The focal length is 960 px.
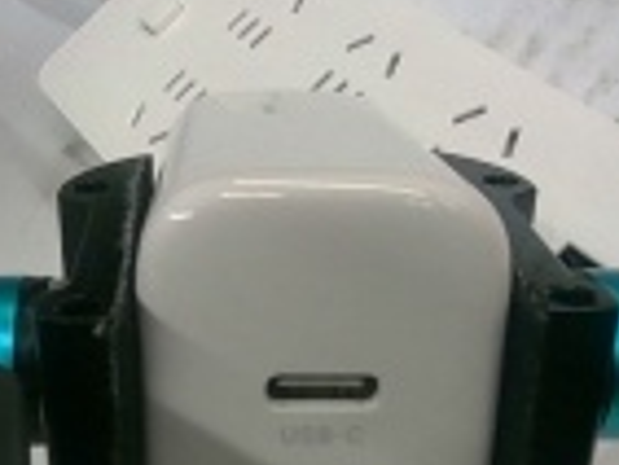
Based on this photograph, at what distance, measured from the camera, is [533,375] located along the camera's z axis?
0.284ft

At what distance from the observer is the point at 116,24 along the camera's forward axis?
0.992 ft

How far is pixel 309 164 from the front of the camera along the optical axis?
0.087 meters

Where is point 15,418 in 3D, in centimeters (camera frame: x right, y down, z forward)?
(-2.3, 1.4, 7.1)

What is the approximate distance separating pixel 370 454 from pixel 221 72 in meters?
0.195

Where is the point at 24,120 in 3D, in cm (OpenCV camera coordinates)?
(-10.6, -4.2, 34.9)

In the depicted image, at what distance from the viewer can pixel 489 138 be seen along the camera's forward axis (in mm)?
220

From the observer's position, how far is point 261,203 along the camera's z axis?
83 mm

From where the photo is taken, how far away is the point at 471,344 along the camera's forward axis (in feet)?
0.286

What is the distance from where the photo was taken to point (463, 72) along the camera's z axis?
0.233 m

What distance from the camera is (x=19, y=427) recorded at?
70 millimetres

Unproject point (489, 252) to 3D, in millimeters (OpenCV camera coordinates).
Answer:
(15, 2, 86)

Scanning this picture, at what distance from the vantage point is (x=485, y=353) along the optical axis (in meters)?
0.088

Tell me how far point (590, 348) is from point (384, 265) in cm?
2.0

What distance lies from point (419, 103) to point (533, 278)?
14.7 centimetres
